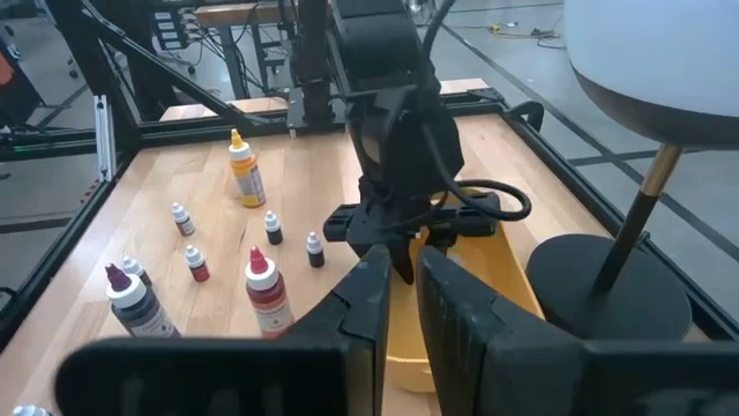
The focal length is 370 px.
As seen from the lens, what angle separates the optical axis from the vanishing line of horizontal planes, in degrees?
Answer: 39 degrees
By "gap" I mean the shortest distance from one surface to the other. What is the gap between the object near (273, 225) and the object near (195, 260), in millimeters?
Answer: 81mm
